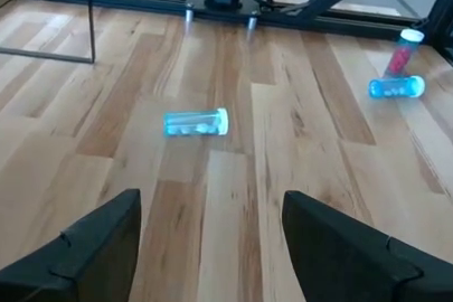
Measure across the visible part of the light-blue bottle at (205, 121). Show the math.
Real size ≈ 6.5 cm
Edges: (163, 122), (228, 121)
Size in pixels = sqrt((228 - 163)^2 + (122 - 121)^2) = 65 px
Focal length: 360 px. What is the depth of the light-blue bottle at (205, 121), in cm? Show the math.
Distance from the camera = focal length * real size / size in pixels = 360 * 6.5 / 65 = 36.0 cm
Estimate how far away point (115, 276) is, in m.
0.08
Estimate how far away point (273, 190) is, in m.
0.32
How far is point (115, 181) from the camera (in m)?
0.31
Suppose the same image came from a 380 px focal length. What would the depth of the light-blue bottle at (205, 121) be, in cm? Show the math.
Distance from the camera = focal length * real size / size in pixels = 380 * 6.5 / 65 = 38.0 cm
